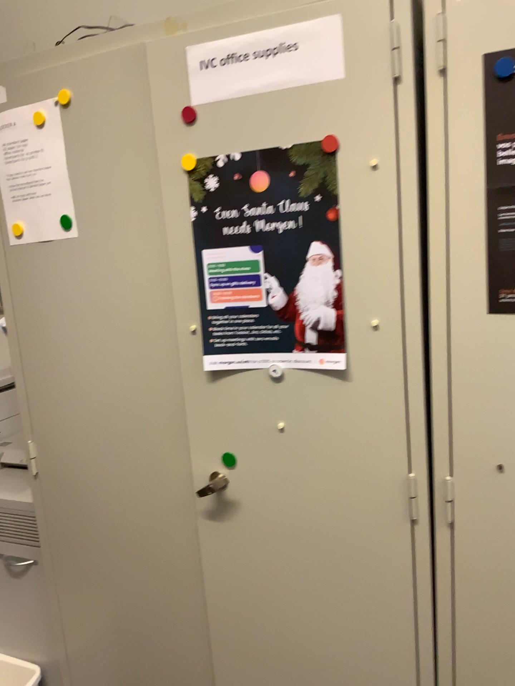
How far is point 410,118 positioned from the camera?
0.98m

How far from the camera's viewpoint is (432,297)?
3.33 ft

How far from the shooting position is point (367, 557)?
1.15m

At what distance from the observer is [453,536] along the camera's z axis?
1084mm

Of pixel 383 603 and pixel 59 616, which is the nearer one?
pixel 383 603

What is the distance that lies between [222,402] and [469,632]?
65cm

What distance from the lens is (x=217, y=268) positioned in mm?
1138

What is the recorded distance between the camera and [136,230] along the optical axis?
3.96 ft

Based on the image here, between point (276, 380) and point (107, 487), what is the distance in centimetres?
54

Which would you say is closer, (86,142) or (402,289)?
(402,289)

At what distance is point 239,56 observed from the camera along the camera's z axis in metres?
1.05

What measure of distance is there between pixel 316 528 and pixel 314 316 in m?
0.44

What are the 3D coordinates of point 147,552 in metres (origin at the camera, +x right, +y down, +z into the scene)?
(-0.26, 0.51, 1.36)

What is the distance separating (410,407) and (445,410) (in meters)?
0.06

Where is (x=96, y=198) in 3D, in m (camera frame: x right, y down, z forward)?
(-0.34, -0.30, 1.24)

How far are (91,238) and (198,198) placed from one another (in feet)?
0.95

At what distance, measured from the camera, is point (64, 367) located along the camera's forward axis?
1366 millimetres

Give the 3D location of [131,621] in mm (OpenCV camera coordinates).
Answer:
(-310, 712, 1424)

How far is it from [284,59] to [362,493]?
0.83 metres

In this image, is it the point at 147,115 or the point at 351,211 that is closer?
the point at 351,211

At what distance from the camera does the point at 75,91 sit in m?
1.22

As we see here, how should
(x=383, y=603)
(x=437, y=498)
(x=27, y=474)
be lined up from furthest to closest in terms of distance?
(x=27, y=474)
(x=383, y=603)
(x=437, y=498)

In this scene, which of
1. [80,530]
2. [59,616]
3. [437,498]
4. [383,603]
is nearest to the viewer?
[437,498]
